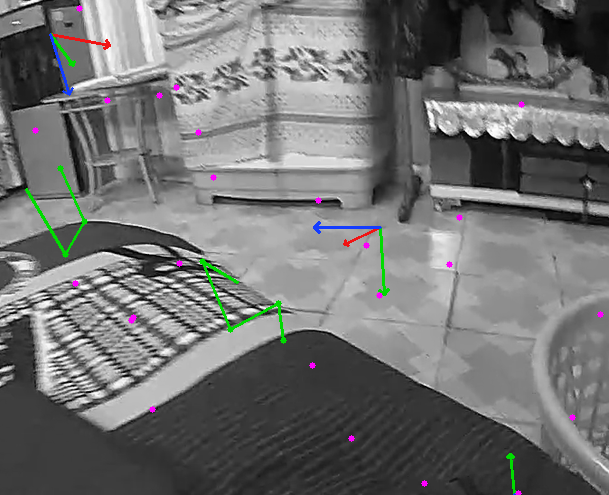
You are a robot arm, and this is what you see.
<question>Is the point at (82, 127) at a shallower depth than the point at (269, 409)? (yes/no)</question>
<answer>no</answer>
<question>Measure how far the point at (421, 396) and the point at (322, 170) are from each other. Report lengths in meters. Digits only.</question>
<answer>1.76</answer>
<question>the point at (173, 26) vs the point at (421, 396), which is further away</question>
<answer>point at (173, 26)</answer>
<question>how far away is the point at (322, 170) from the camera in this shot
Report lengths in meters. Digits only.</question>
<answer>2.02</answer>
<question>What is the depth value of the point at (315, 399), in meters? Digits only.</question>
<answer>0.29</answer>
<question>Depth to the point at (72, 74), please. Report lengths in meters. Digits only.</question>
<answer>2.50</answer>
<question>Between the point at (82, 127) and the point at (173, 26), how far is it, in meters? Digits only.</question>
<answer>0.83</answer>
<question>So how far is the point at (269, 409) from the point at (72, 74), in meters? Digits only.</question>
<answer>2.65</answer>
